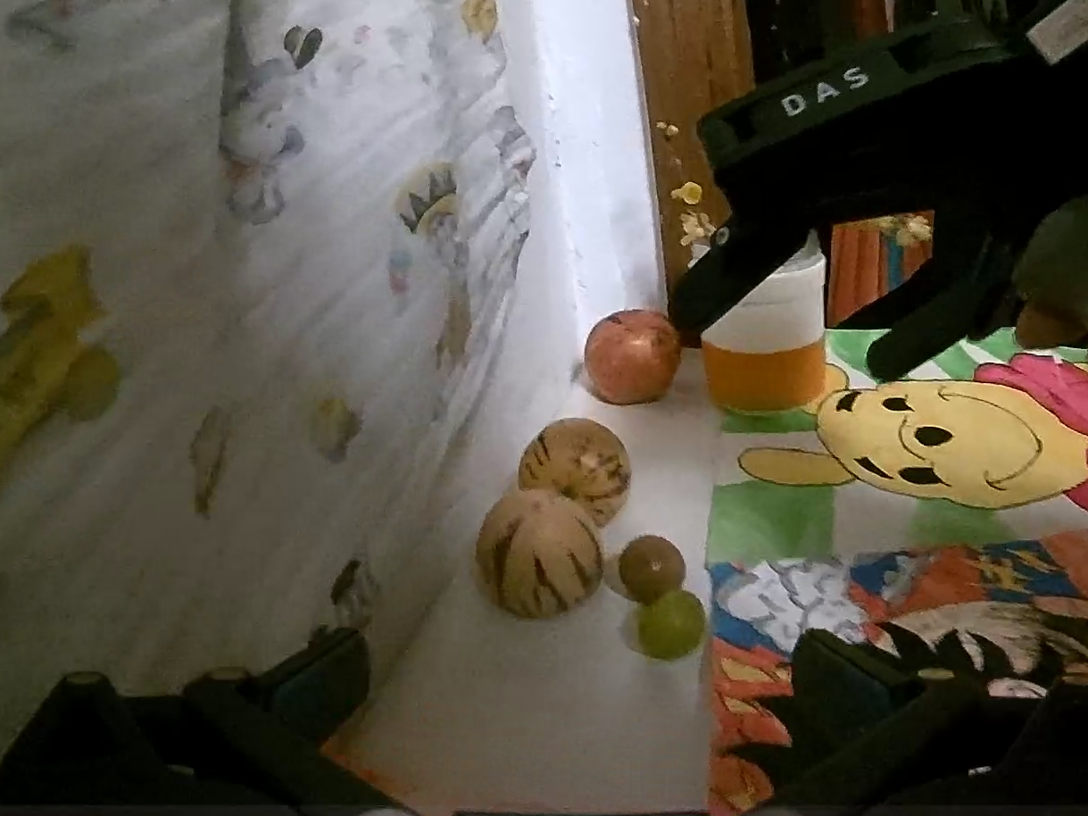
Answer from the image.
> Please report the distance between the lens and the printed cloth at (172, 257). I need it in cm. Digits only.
11.0
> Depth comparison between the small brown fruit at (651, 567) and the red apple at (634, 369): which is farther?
red apple
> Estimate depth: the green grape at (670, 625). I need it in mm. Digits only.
238
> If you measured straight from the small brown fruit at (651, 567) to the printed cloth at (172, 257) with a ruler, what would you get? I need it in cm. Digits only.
20.3
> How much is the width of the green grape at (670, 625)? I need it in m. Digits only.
0.029
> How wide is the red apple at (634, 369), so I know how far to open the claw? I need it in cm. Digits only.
6.3
